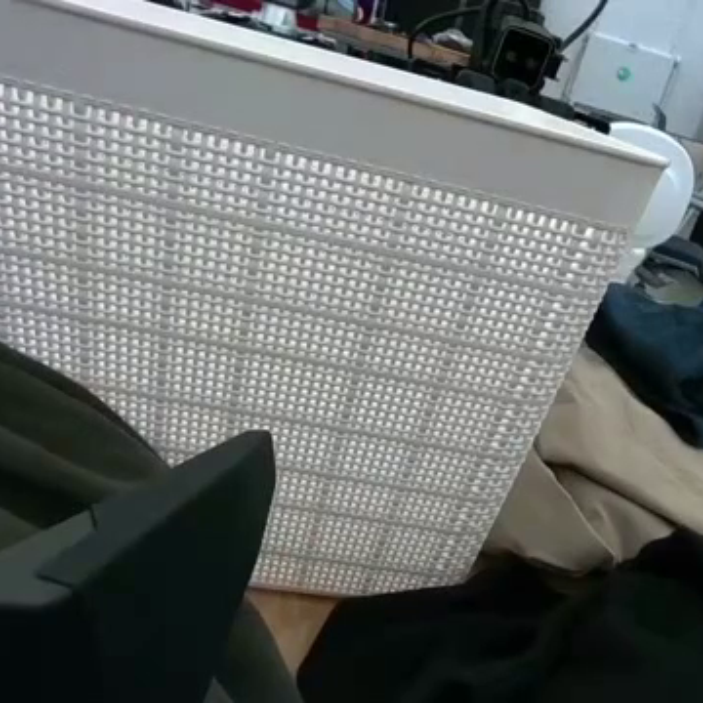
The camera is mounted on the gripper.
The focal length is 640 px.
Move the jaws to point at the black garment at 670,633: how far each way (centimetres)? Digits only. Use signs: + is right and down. 6.7, 11.2
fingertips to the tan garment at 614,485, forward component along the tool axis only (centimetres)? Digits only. 17.7
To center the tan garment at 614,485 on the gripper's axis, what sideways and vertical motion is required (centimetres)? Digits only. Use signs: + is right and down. 7.1, 11.6
